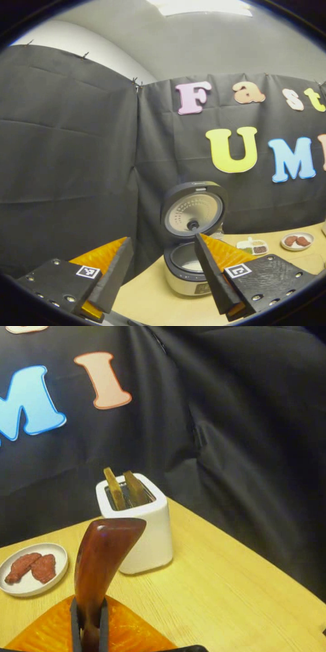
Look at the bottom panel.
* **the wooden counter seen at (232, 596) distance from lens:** 31.9cm
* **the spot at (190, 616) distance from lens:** 29.3cm
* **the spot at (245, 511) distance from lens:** 79.2cm
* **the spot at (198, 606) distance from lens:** 31.1cm
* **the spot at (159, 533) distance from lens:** 37.6cm
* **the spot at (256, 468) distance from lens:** 76.3cm
